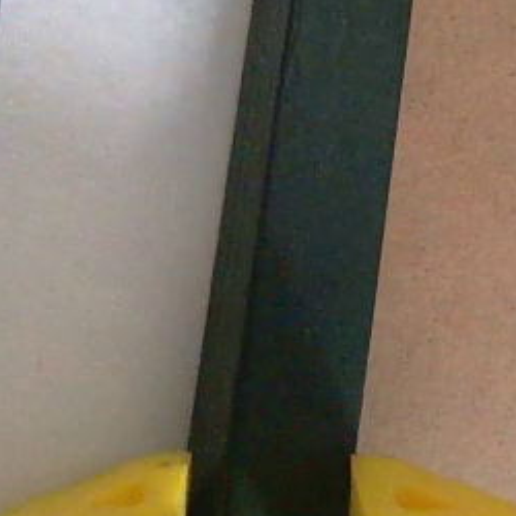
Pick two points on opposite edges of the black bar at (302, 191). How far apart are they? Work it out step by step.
Real size ≈ 1.9 cm
Endpoints: (227, 182), (385, 202)
Apparent size = √((385 − 227)² + (202 − 182)²) = 159 px
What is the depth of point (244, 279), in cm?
8.8
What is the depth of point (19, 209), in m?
0.094
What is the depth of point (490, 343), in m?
0.110
